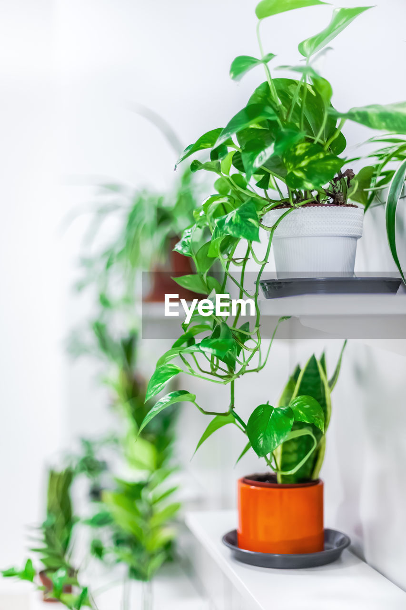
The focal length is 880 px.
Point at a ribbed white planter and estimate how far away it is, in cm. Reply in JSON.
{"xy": [316, 240], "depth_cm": 107.9}
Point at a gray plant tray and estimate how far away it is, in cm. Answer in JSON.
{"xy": [328, 287], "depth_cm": 102.7}
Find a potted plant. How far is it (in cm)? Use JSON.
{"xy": [286, 458], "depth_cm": 128.2}
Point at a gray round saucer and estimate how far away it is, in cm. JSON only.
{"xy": [290, 560], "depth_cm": 124.5}
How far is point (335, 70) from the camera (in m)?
1.35
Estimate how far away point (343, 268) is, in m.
1.09
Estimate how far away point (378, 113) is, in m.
0.94
